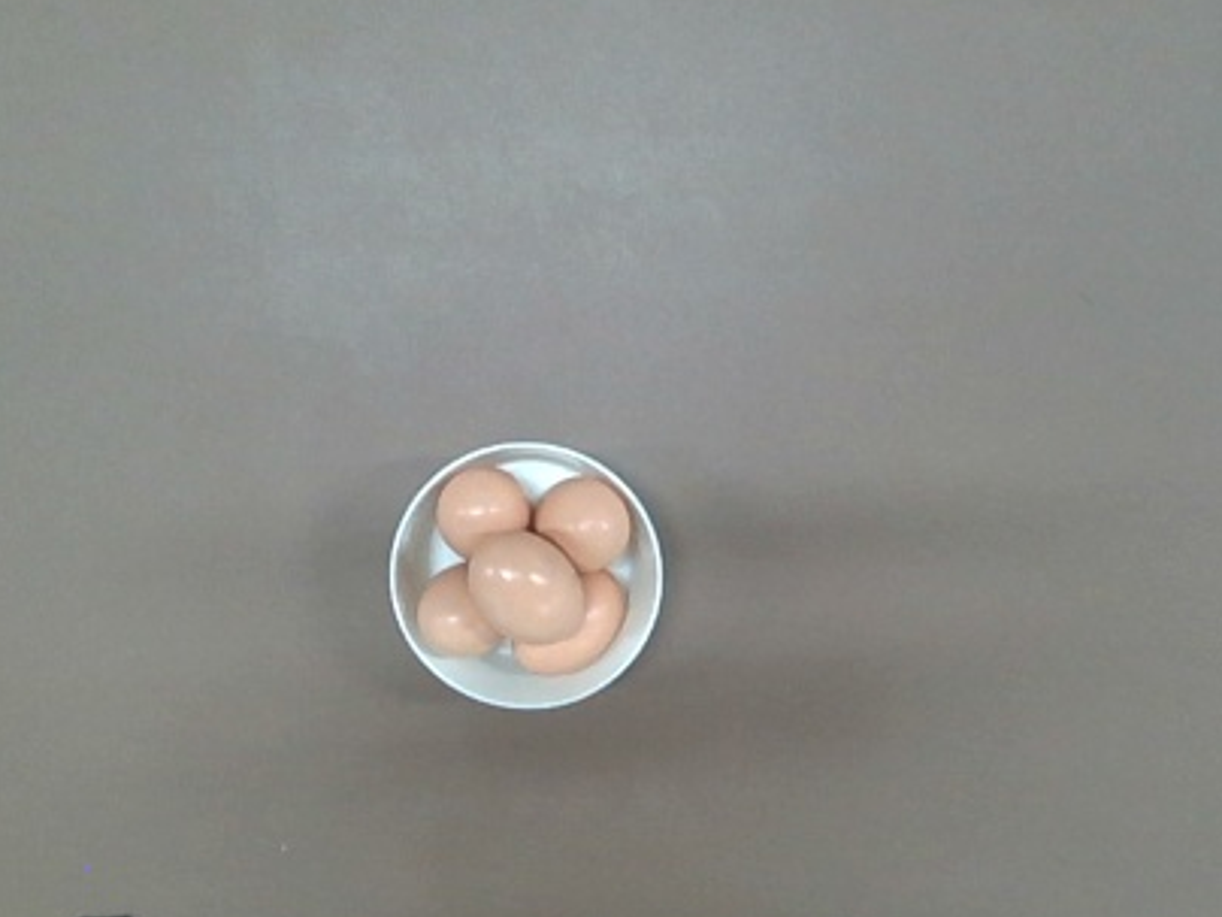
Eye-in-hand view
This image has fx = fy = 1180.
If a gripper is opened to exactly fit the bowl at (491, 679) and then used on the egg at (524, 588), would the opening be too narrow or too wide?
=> too wide
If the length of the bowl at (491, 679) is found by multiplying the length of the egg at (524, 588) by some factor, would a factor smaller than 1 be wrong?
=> yes
